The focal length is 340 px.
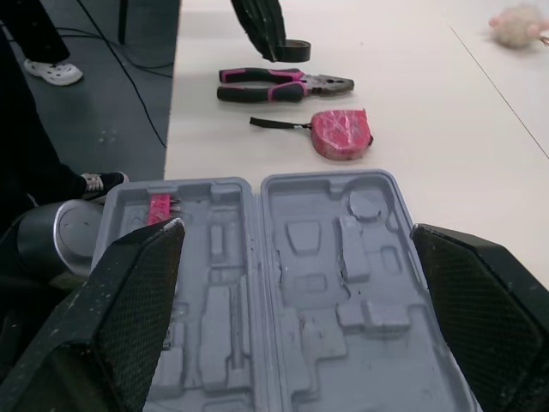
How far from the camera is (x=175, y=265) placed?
0.092 meters

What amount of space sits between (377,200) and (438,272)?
0.695 feet

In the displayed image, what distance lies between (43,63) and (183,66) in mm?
1330

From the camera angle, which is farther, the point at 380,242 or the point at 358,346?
the point at 380,242

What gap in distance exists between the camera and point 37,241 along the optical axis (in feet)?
1.029

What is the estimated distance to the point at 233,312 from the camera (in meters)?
0.230

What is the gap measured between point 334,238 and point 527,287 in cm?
21.3

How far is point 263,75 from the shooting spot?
0.381 metres

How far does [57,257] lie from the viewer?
1.041ft

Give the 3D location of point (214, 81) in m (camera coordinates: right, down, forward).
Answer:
(-0.071, -0.152, 0.395)

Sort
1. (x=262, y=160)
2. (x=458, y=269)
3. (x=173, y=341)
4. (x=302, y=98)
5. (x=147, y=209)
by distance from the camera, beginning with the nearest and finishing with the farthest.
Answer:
1. (x=458, y=269)
2. (x=173, y=341)
3. (x=147, y=209)
4. (x=262, y=160)
5. (x=302, y=98)

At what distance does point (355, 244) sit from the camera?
0.854 feet

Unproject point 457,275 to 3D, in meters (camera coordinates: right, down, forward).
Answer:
(0.043, 0.015, 0.077)

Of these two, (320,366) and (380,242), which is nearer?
(320,366)

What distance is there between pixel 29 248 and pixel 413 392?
34.7 cm

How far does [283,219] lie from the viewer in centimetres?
28.5

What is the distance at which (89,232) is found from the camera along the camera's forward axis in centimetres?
34.3

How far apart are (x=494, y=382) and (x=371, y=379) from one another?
0.568ft

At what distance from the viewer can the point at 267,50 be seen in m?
0.261

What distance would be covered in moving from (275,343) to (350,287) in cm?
7.1

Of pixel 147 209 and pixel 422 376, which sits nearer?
pixel 422 376

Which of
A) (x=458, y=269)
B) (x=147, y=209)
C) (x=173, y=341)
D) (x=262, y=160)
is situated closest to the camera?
(x=458, y=269)

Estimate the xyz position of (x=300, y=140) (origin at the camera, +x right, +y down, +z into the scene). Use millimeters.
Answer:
(27, -72, 345)
